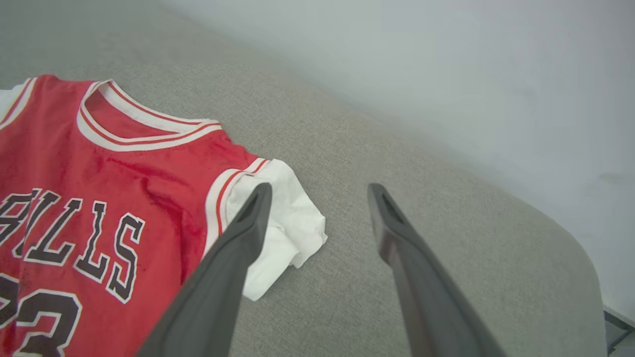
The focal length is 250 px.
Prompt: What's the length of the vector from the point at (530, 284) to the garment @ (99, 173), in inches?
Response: 18.6

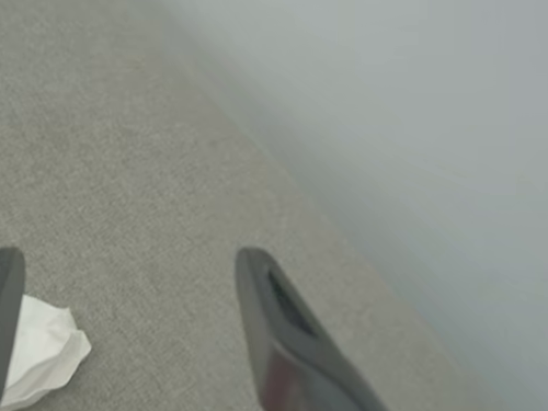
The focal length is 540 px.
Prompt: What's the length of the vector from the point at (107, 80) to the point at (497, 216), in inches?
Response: 11.3

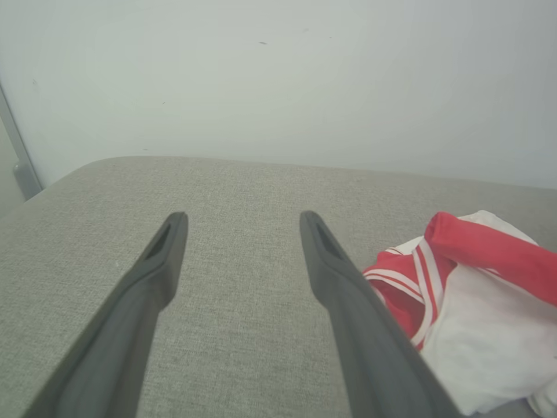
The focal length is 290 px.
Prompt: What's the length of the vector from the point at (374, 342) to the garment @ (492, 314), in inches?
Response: 6.2

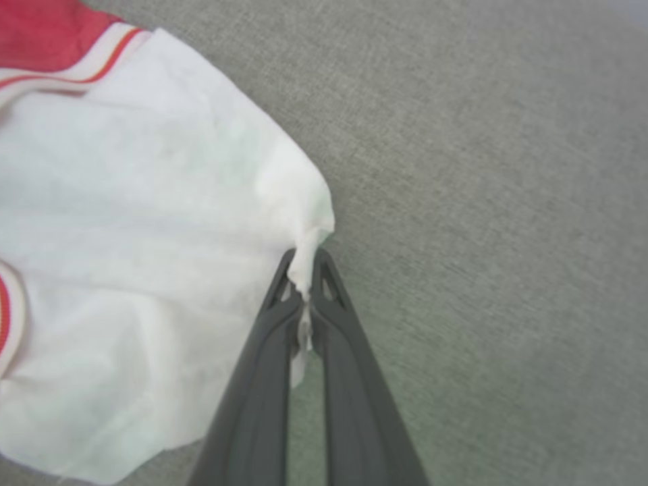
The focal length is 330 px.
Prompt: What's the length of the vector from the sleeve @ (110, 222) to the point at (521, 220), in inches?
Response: 5.6

